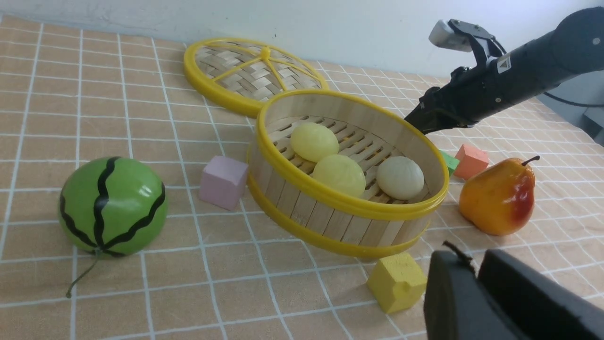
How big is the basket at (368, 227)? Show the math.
True span ≈ 18.7 cm
Edges: (255, 138), (433, 211)
Span in pixels = sqrt((433 - 255)^2 + (211 - 138)^2) = 192 px
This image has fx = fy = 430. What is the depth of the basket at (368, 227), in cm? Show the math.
Distance from the camera = focal length * true span / span in pixels = 430 * 18.7 / 192 = 41.9 cm
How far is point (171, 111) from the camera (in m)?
0.521
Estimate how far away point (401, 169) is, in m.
0.452
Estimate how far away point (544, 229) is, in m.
0.549
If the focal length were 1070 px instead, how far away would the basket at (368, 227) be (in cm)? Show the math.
Distance from the camera = focal length * true span / span in pixels = 1070 * 18.7 / 192 = 104.2 cm
